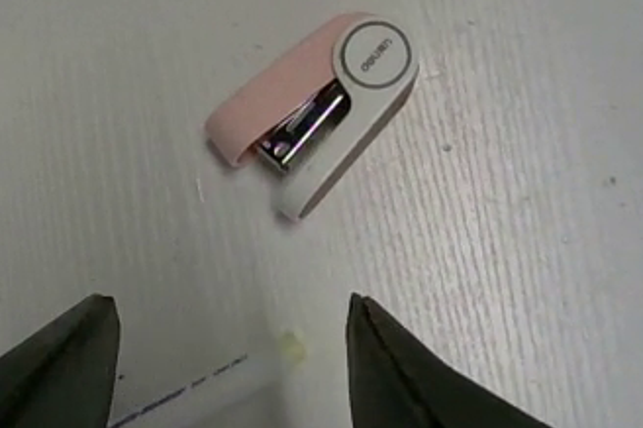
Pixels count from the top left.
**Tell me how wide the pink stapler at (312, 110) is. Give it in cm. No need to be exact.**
Maybe 4 cm.

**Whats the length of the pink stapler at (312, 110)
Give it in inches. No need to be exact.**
I make the pink stapler at (312, 110) about 2 in.

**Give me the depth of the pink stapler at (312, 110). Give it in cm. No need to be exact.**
Close to 24 cm.

